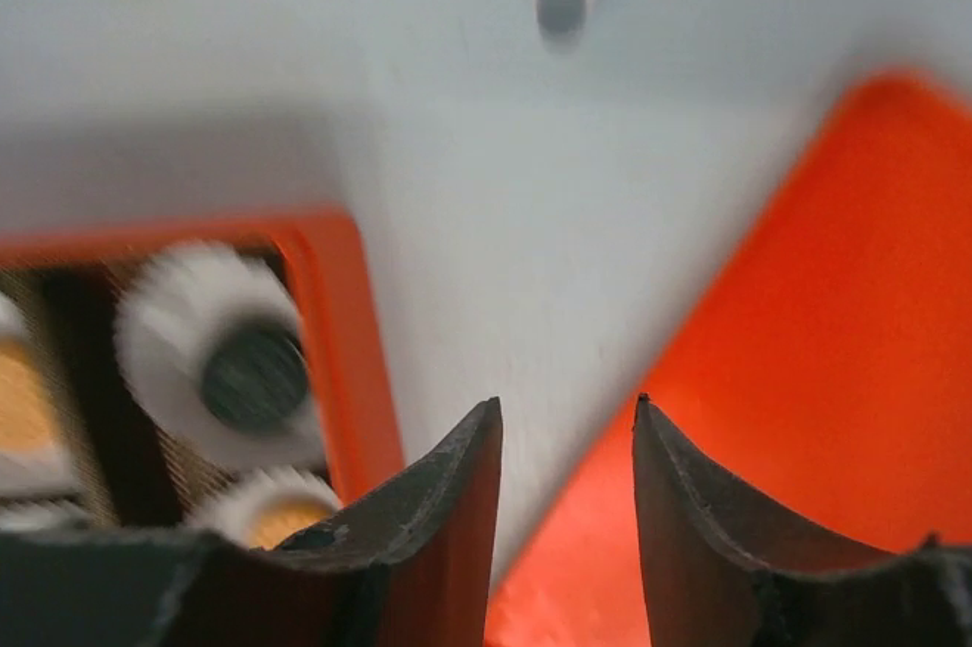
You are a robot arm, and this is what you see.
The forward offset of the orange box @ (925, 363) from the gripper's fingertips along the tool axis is 0.083 m.
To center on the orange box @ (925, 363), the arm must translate right.
